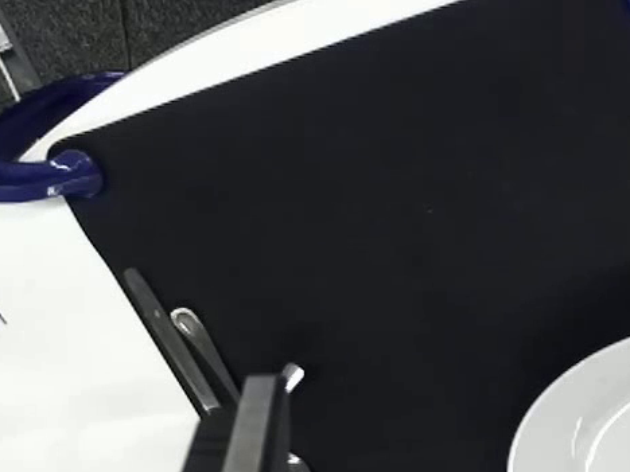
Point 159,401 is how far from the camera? approx. 63.5 centimetres
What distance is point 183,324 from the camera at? approx. 58.9 centimetres
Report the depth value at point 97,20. approx. 138.7 centimetres
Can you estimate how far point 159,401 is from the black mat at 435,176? approx. 26.6 centimetres
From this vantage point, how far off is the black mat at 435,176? approx. 49.4 centimetres
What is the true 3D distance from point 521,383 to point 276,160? approx. 19.6 centimetres
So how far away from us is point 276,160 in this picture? approx. 51.7 centimetres
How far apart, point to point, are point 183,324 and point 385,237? approx. 15.3 centimetres
